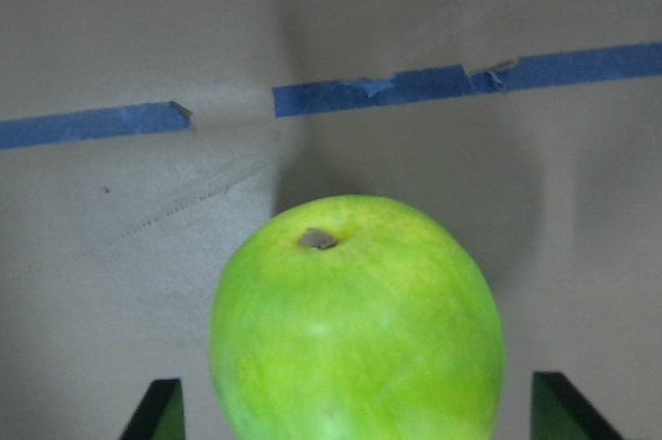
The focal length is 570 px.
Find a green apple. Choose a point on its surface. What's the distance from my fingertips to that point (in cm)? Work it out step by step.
Where the fingertips would meet: pixel (353, 387), depth ≈ 16.0 cm
Green apple: pixel (356, 338), depth ≈ 13.6 cm
Ahead = object depth - fingertip depth = 13.6 - 16.0 = -2.4 cm
Right of the fingertips ≈ -0.1 cm
Down from the fingertips ≈ -2.0 cm
Straight-line distance = √(ahead² + right² + down²) = √((-2.4)² + (-0.1)² + (-2.0)²) = 3.1 cm
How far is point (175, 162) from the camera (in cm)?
19.3
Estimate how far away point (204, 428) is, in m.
0.237
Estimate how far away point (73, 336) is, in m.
0.227
